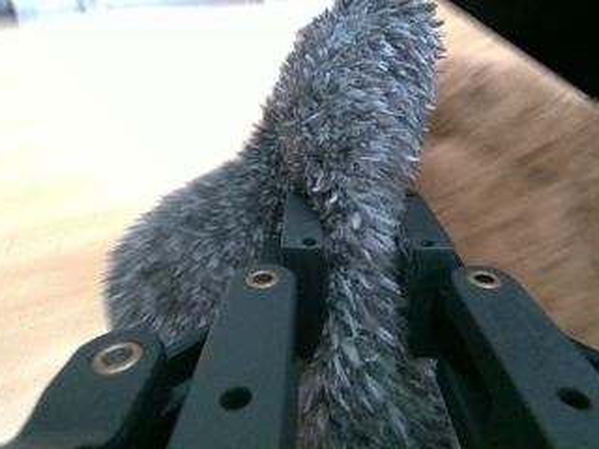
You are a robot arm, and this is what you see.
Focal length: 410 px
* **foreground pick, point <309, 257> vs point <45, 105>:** Point <309, 257>.
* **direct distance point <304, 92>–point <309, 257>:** 45 mm.
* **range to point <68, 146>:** 279 mm.
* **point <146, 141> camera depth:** 294 mm.
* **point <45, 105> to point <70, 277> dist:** 152 mm.
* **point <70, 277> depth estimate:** 221 mm.
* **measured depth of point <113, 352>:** 63 mm.
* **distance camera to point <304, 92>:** 104 mm.
